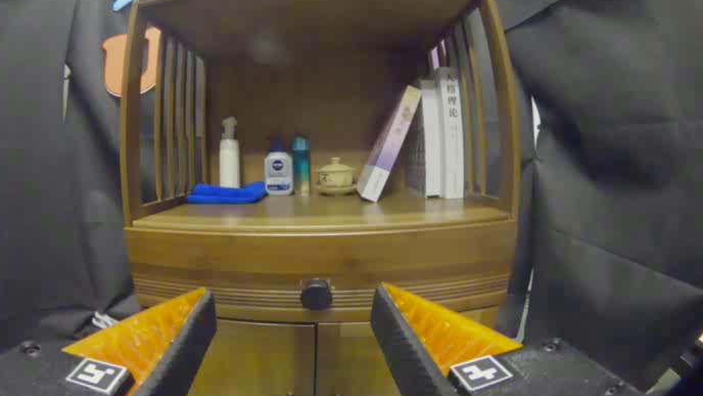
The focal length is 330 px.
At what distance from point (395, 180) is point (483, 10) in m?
0.469

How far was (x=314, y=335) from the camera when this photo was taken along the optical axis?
424mm

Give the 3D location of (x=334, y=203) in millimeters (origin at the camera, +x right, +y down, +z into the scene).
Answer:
(-30, 11, 604)

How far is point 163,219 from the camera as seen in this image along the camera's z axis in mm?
426

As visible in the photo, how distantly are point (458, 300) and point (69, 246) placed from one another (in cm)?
125.9

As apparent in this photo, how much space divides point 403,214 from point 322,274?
15.5cm

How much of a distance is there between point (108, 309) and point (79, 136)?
0.804 m

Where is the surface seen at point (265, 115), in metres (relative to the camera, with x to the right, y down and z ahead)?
(-0.194, -0.216, 0.722)

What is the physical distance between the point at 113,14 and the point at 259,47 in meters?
0.931

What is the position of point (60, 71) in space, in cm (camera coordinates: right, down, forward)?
(-107.2, -53.2, 80.8)

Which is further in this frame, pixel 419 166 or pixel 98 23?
pixel 98 23

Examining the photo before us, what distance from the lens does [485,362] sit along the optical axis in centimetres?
8.1

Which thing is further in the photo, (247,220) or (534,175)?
(534,175)

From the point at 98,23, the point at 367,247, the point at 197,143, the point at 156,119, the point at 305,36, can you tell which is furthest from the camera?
the point at 98,23

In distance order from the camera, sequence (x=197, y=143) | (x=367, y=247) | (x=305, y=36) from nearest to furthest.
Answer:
1. (x=367, y=247)
2. (x=305, y=36)
3. (x=197, y=143)

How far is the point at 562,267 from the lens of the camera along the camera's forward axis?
939 mm

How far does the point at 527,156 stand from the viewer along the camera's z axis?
108.6cm

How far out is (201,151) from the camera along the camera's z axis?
27.12 inches

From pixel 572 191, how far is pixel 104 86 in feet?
5.535

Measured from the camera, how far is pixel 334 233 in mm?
406

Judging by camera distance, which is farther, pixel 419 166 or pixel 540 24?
pixel 540 24

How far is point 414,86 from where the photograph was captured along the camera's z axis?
61.9cm

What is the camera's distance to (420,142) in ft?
2.083
